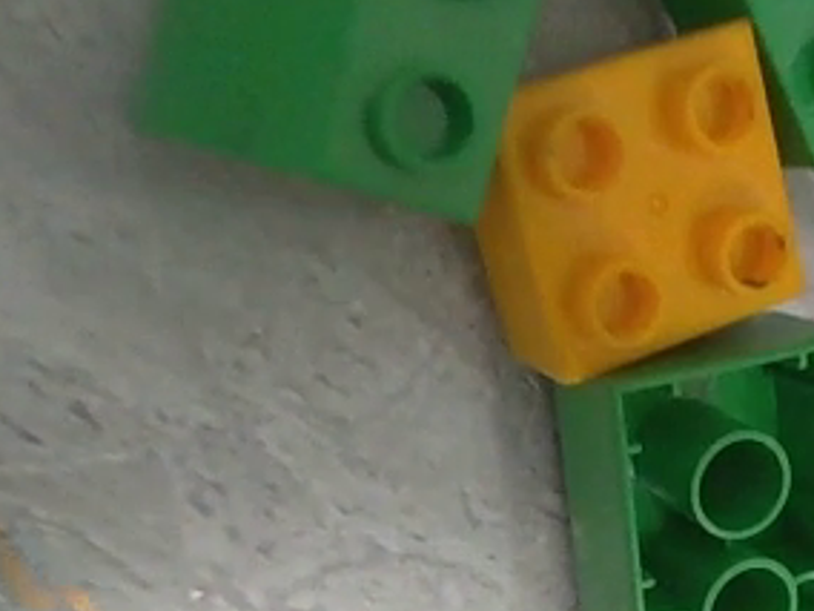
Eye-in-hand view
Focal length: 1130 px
The distance separating the green lego at (x=715, y=460) and the square yellow brick at (x=634, y=230) is roughly 32 millimetres.
The span of the square yellow brick at (x=634, y=230) from edge to edge is 34 millimetres.
From the look of it, the green lego at (x=715, y=460) is 138 millimetres from the camera.
